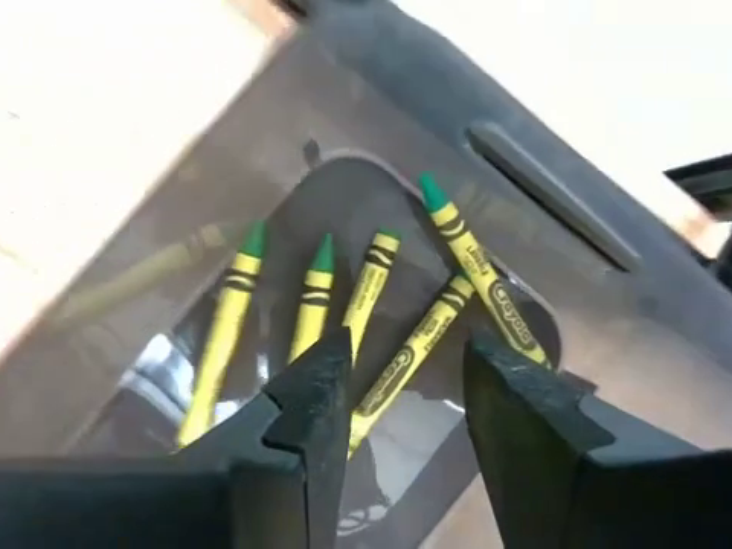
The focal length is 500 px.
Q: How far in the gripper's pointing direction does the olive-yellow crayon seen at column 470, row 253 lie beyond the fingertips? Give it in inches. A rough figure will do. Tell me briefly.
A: Around 3 inches forward.
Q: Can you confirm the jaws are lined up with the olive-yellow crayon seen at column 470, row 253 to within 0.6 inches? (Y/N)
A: N
